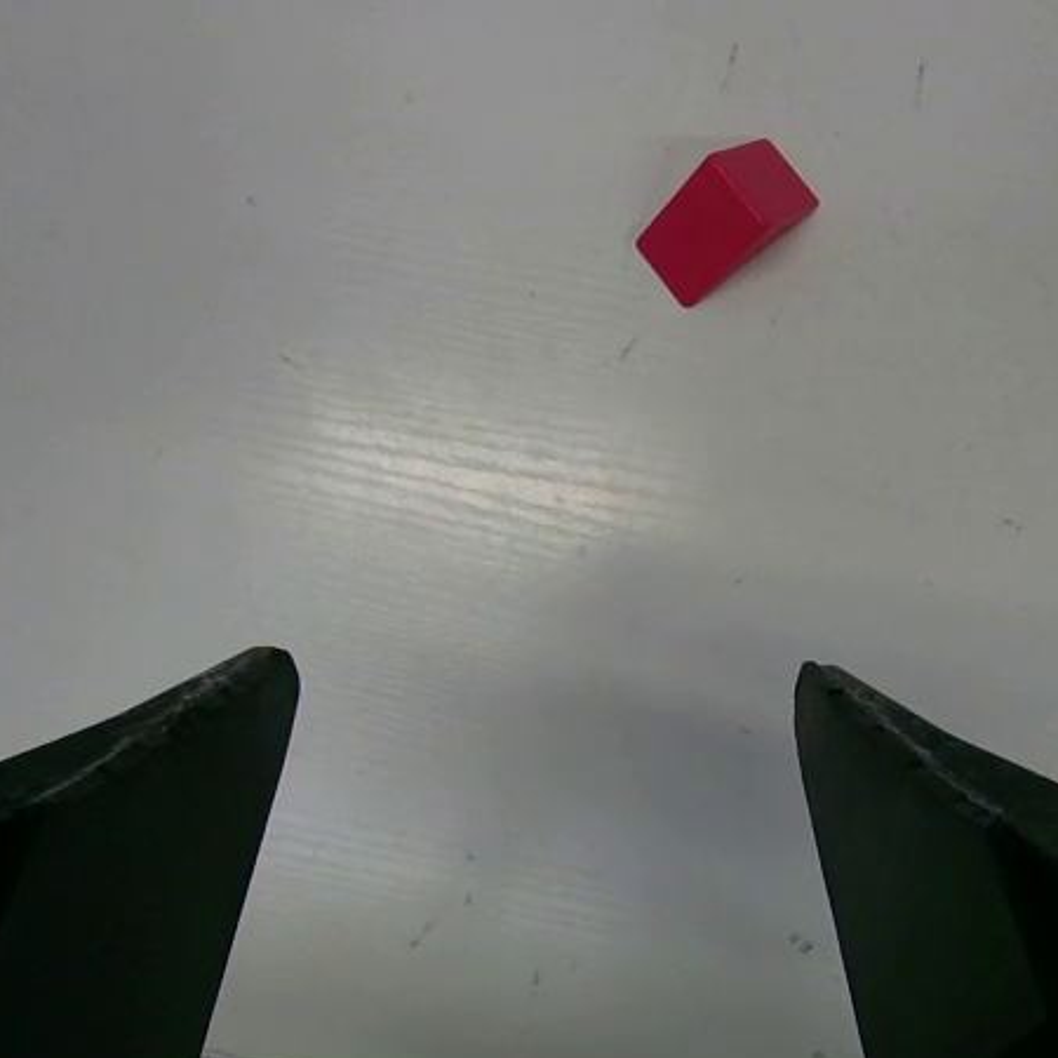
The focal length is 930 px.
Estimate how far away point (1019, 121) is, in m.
0.311
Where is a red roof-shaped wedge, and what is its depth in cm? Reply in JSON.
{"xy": [727, 222], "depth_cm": 28.8}
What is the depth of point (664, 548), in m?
0.315
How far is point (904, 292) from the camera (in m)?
0.312
